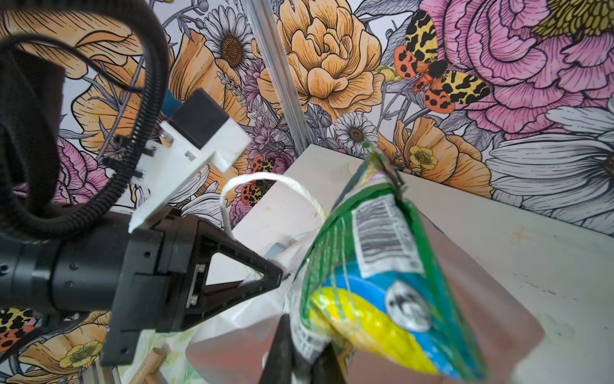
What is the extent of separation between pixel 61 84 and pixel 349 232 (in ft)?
0.574

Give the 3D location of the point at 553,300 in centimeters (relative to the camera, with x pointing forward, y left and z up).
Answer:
(30.8, -36.3, -12.9)

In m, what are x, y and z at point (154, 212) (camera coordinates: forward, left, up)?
(0.126, 0.086, -0.005)

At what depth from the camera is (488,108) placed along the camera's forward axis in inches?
13.08

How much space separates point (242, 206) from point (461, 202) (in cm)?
53.5

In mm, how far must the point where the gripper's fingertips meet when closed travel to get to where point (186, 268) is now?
67

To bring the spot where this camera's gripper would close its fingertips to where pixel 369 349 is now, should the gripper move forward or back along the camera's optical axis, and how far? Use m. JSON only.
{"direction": "back", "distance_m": 0.033}

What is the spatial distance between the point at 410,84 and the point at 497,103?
130 millimetres

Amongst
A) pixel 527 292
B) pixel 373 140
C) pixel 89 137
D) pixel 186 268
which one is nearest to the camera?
pixel 186 268

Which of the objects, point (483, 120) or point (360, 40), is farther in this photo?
point (360, 40)

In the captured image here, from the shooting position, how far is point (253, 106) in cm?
54.7

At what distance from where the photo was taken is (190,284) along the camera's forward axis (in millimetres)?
133

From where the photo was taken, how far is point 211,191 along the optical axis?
1.789ft

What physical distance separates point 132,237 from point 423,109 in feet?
1.520

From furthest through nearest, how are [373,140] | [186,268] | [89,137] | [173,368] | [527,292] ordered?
[373,140]
[173,368]
[89,137]
[527,292]
[186,268]

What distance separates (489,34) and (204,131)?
373 millimetres

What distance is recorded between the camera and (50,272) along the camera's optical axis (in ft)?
0.352

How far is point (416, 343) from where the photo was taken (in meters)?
0.054

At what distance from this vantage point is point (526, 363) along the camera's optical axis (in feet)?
0.922

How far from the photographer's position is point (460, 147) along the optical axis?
40.1 cm

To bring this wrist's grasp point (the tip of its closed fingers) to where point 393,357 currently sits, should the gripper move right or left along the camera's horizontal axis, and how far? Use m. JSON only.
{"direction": "right", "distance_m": 0.026}

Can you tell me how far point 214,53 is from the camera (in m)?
0.443

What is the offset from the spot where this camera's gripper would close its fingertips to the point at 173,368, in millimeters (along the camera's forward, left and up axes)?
(323, 246, -248)

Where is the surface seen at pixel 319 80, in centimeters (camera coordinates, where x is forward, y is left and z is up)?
(51.3, -4.5, 27.4)

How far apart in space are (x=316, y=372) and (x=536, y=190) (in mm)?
506

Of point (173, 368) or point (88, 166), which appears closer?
point (88, 166)

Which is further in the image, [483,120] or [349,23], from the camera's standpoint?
[349,23]
